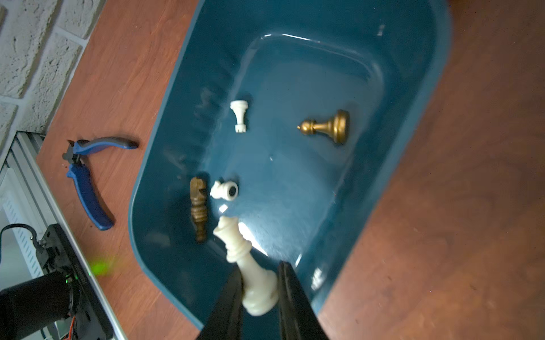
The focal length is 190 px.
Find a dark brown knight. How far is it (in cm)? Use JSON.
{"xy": [198, 206], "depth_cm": 20.1}
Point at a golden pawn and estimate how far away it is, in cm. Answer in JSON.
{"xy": [324, 127], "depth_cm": 16.0}
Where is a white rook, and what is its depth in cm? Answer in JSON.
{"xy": [240, 116], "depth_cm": 18.7}
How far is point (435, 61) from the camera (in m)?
0.095
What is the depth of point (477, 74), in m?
0.137
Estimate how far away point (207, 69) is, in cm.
17.5
